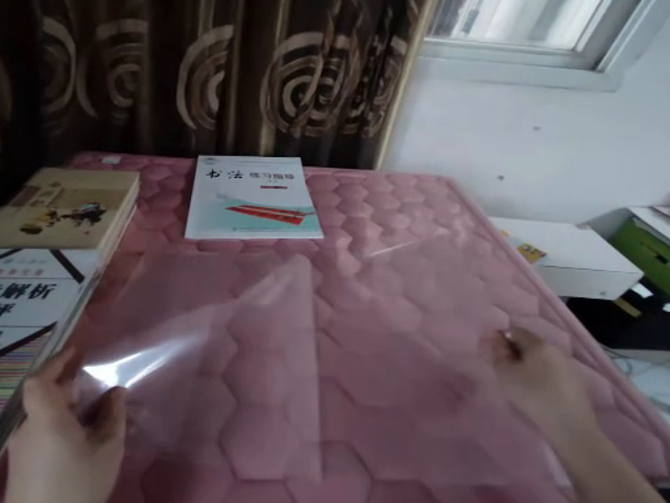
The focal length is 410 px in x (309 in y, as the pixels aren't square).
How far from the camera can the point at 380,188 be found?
821 millimetres

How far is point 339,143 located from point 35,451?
0.744 m

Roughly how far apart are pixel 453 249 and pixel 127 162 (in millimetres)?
629

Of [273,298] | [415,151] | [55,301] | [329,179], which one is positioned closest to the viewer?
[55,301]

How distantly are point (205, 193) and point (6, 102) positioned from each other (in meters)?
0.351

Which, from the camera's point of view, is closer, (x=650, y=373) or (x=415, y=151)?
(x=415, y=151)

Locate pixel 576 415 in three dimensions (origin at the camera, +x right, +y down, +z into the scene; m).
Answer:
(0.187, 0.163, 0.415)

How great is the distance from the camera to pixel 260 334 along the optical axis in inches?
19.93

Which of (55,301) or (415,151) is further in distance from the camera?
(415,151)

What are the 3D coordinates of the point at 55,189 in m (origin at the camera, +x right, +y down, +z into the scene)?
(-0.390, -0.107, 0.525)

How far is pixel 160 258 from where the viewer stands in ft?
1.874

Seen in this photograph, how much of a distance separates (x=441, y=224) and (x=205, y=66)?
544 mm

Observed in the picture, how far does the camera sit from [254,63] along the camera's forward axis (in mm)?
676

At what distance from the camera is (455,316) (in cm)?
58.3

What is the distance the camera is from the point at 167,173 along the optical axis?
2.416 feet

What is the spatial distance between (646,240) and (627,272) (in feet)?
1.405

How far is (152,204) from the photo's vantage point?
26.22 inches

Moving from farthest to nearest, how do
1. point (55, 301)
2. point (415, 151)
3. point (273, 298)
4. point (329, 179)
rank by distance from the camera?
point (415, 151), point (329, 179), point (273, 298), point (55, 301)

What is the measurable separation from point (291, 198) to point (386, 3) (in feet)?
1.532

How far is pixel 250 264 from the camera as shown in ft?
1.954

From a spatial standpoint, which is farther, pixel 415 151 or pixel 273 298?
pixel 415 151

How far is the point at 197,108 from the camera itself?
0.685 metres

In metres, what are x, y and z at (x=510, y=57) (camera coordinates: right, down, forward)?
(0.400, -0.568, 0.870)
